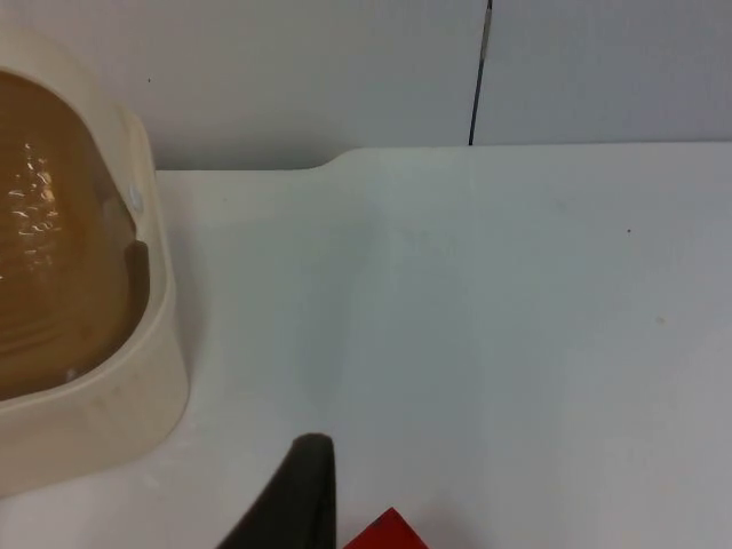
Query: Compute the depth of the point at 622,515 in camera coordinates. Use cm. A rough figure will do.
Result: I'd estimate 46 centimetres.
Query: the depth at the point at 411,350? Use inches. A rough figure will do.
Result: It's about 21 inches away.
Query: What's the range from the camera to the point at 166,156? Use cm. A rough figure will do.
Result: Estimated at 70 centimetres.
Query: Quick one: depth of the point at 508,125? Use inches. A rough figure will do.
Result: Approximately 26 inches.
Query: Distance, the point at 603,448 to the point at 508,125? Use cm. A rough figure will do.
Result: approx 32 centimetres
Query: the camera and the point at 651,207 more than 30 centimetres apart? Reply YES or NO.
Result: YES
